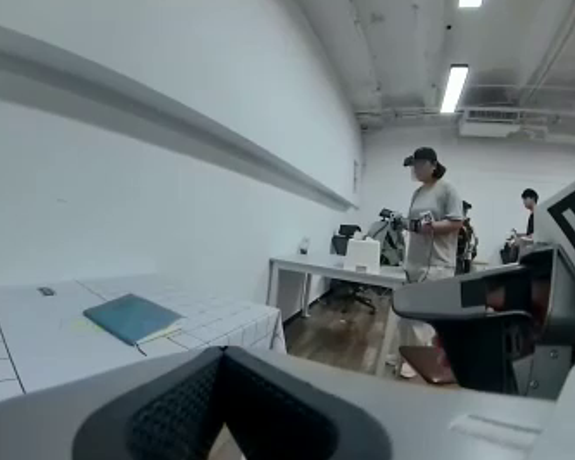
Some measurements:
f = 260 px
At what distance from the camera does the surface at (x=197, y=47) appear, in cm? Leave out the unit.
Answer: 93.1
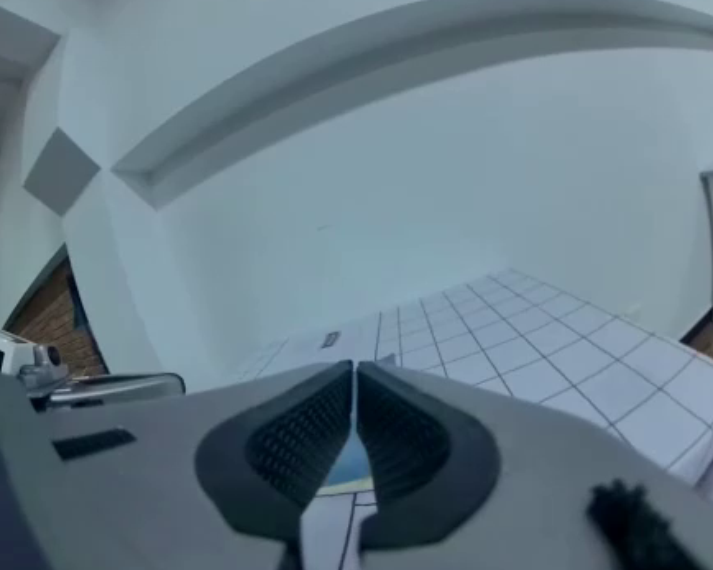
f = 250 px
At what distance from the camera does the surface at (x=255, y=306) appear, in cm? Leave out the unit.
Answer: 75.7
